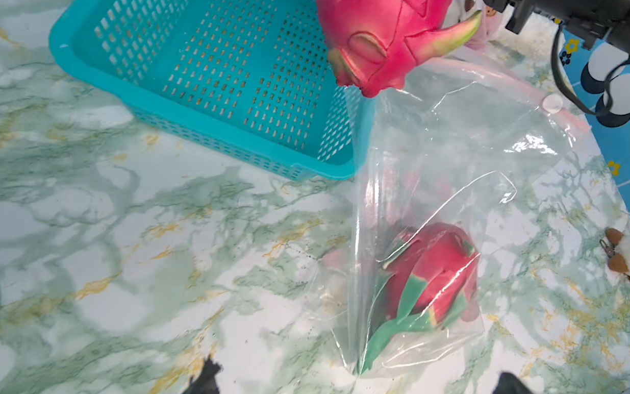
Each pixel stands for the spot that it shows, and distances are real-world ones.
spatial distance the point at (335, 243) to the point at (589, 93) ... 715 mm
closer to viewer the point at (335, 243) vs the point at (589, 93) ... the point at (335, 243)
depth at the point at (456, 353) ... 398 mm
range the point at (2, 367) to the point at (404, 0) ... 385 mm
line length the point at (456, 353) to the point at (15, 147) ... 497 mm
estimated depth of the point at (383, 292) ... 361 mm
farther from lens, the point at (2, 367) or the point at (404, 0) ... the point at (2, 367)
the point at (15, 147) z-depth ... 343 mm
